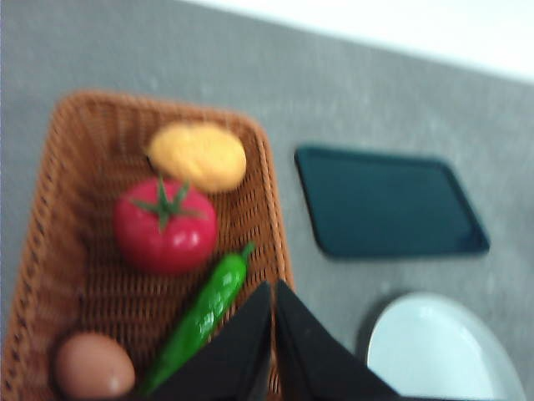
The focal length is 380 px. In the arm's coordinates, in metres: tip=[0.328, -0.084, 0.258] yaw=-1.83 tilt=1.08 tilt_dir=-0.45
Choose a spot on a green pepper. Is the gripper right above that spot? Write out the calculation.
Green pepper: pixel (203, 314)
Spot straight below the gripper: below the picture
Gap right in the picture ≈ 0.004 m
Gap up in the picture ≈ 0.067 m
Picture right, in the arm's axes = (cos(yaw), sin(yaw)) = (cos(-1.83), sin(-1.83)) = (-0.256, -0.967)
Picture up, in the arm's axes = (-sin(yaw), cos(yaw)) = (0.967, -0.256)
Move = gap right * picture right + gap up * picture up = 0.004 * (-0.256, -0.967) + 0.067 * (0.967, -0.256) = (0.064, -0.021) m
Goal = tip + move = (0.328, -0.084) + (0.064, -0.021) = (0.392, -0.105) m
Length of the move = sqrt(0.064^2 + (-0.021)^2) = 0.067 m
Lined up (within 0.02 m)? 0.067 >= 0.02, so no
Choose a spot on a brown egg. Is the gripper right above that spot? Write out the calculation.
Brown egg: pixel (93, 366)
Spot straight below the gripper: below the picture
Gap right in the picture ≈ -0.064 m
Gap up in the picture ≈ 0.020 m
Picture right, in the arm's axes = (cos(yaw), sin(yaw)) = (cos(-1.83), sin(-1.83)) = (-0.256, -0.967)
Picture up, in the arm's axes = (-sin(yaw), cos(yaw)) = (0.967, -0.256)
Move = gap right * picture right + gap up * picture up = -0.064 * (-0.256, -0.967) + 0.020 * (0.967, -0.256) = (0.036, 0.057) m
Goal = tip + move = (0.328, -0.084) + (0.036, 0.057) = (0.364, -0.027) m
Length of the move = sqrt(0.036^2 + 0.057^2) = 0.067 m
Lined up (within 0.02 m)? 0.067 >= 0.02, so no
